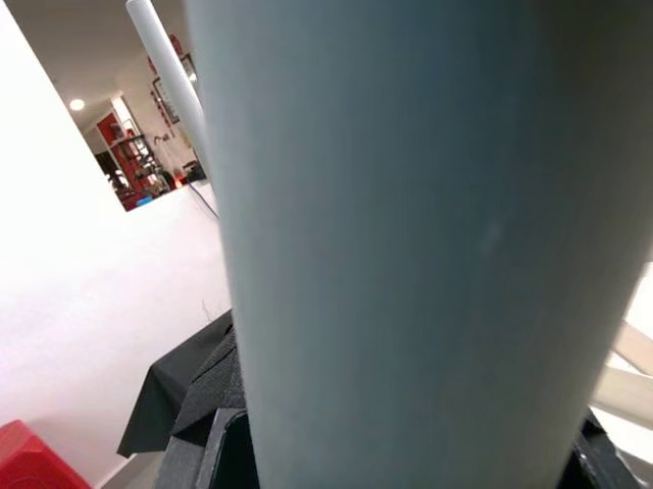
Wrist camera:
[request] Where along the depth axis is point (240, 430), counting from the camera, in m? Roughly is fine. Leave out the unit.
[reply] 0.06
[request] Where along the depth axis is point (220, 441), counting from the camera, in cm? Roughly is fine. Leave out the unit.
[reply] 6
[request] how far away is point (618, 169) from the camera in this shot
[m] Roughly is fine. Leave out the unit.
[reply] 0.04
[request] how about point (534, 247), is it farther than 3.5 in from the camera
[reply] no
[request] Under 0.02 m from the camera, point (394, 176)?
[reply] no
